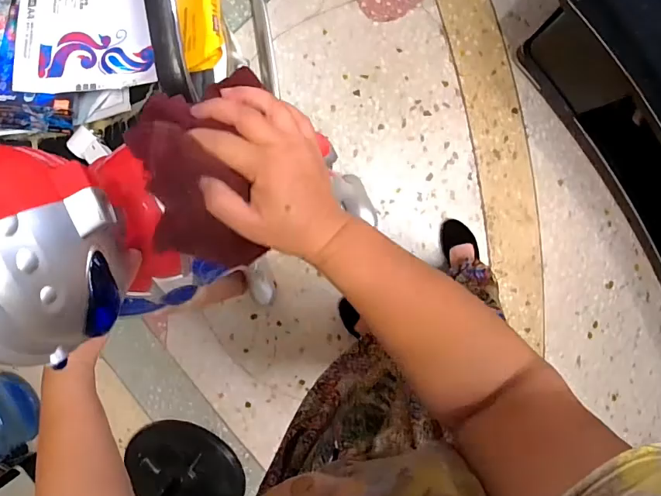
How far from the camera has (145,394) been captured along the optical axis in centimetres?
126.8

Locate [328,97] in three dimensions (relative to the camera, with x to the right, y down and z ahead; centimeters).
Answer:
(0.5, -37.0, 115.0)

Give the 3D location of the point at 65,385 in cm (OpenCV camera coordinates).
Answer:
(-19.8, 11.1, 31.6)

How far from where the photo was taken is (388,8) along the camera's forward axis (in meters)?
1.098

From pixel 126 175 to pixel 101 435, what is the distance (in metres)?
0.209

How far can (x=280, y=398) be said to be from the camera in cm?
127.5

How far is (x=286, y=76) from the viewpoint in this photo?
1.138m

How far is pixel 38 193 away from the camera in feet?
0.706

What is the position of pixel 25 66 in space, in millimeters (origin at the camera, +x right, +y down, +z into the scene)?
(-477, -298, 611)

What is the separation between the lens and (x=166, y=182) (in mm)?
314

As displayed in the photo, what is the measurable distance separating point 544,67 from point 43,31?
3.537ft

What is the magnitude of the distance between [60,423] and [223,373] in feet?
3.187

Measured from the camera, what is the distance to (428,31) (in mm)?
1105

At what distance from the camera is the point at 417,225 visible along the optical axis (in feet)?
3.814

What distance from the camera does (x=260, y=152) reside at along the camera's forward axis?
0.327 meters
